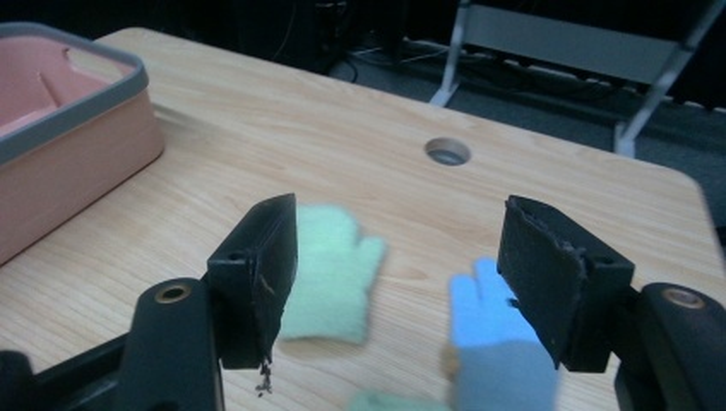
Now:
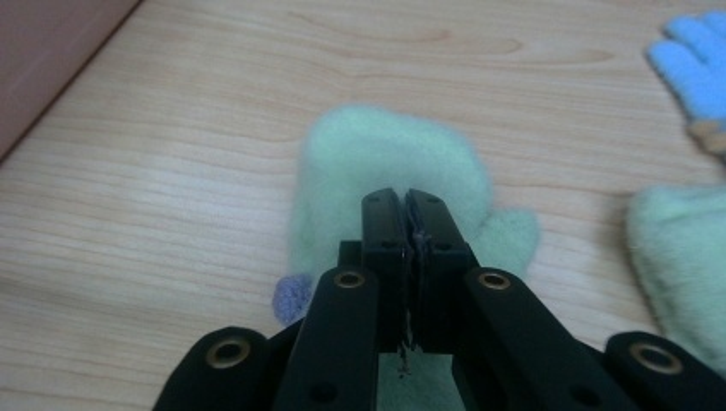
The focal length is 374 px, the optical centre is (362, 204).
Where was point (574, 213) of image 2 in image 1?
[326, 395]
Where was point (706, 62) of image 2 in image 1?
[480, 300]
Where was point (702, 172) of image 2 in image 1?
[437, 386]
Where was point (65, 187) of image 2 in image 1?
[25, 292]
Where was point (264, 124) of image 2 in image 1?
[165, 276]
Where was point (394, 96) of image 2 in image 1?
hidden
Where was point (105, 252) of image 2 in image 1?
[20, 344]
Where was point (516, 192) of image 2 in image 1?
[296, 368]
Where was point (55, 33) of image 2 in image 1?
[68, 193]
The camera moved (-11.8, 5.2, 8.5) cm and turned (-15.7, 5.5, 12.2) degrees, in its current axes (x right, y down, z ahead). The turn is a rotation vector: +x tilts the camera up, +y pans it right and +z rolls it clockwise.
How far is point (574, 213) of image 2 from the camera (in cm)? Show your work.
Same point in image 1: (326, 395)
Lens distortion: small
With the camera's turn undone = (326, 395) rotated by (15.7, -5.5, -12.2) degrees = (322, 287)
Shift in x = 322 − 574 = -252 px
Pixels from centre = 322 − 362 = -40 px
Depth = (focal length × move right − pixels from centre × move ahead) / shift = (374 × (-11.8) − (-40) × 8.5) / (-252) = (-4413.2 − (-340)) / (-252) = -4073.2 / (-252) = 16.2 cm
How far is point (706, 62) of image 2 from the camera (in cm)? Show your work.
Same point in image 1: (480, 300)
Lens distortion: small
With the camera's turn undone = (480, 300) rotated by (15.7, -5.5, -12.2) degrees = (445, 173)
Shift in x = 445 − 706 = -261 px
Pixels from centre = 445 − 362 = 83 px
Depth = (focal length × move right − pixels from centre × move ahead) / shift = (374 × (-11.8) − 83 × 8.5) / (-261) = (-4413.2 − 705.5) / (-261) = -5118.7 / (-261) = 19.6 cm
